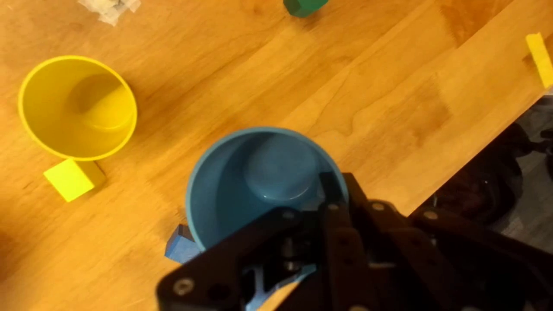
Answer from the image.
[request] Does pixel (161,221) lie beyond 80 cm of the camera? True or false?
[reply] False
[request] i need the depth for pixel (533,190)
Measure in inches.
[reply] 61.2 in
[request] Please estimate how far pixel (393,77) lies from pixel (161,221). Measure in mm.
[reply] 324 mm
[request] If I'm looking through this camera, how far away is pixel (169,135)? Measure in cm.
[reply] 33.7 cm
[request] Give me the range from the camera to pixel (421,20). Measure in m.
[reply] 0.387 m
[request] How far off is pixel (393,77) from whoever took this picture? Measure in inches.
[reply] 15.5 in
